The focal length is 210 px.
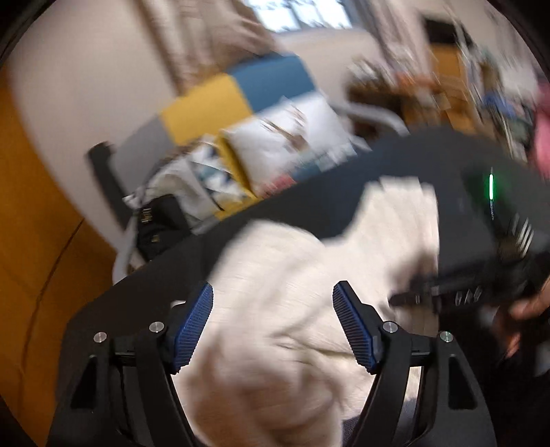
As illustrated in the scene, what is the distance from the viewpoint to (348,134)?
3.001 ft

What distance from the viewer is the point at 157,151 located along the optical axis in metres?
0.861

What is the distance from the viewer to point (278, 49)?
30.59 inches

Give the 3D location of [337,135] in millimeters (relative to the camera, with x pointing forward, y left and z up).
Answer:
(898, -313, 448)

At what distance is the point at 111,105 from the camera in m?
0.737

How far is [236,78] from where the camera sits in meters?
0.803

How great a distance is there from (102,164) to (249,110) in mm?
831

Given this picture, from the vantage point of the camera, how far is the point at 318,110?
855 mm

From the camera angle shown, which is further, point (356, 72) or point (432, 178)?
point (356, 72)

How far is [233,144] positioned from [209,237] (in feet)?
1.794

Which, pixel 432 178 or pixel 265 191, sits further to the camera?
pixel 265 191

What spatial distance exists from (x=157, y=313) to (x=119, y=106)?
1.080m

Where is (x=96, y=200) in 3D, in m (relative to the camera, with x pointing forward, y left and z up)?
(0.985, 1.089, 0.189)

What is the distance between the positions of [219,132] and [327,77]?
2.805ft

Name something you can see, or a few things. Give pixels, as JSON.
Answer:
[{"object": "dark table", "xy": [309, 206]}]

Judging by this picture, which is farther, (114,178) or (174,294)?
(114,178)

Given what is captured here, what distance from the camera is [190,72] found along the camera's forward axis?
2.591 feet

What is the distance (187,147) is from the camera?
840 mm
